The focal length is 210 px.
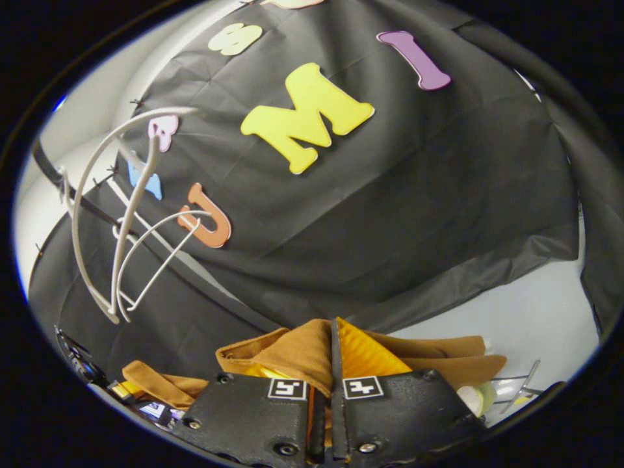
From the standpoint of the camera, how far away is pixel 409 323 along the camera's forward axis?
0.972m

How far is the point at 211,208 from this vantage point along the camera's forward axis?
765mm

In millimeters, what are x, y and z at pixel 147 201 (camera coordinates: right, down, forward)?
(-854, -193, 816)

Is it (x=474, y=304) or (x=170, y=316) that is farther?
(x=170, y=316)

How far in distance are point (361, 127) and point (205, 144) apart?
21.20 inches

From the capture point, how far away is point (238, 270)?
92.0cm

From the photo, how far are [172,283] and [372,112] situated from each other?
1120mm

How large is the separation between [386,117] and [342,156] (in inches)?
7.69

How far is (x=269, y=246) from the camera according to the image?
2.681 ft

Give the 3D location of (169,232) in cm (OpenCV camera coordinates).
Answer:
(-72.5, -1.5, 88.2)

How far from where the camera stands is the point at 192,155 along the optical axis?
0.656 metres

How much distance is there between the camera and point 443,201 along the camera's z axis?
0.620 metres

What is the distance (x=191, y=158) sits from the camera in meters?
0.664

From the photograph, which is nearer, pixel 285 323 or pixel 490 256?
pixel 490 256

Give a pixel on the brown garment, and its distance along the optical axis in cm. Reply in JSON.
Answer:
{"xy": [303, 351], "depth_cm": 9.4}

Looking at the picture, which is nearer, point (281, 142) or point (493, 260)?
point (281, 142)

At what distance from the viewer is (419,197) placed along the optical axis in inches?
24.79

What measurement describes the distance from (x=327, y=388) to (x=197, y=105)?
0.902 m
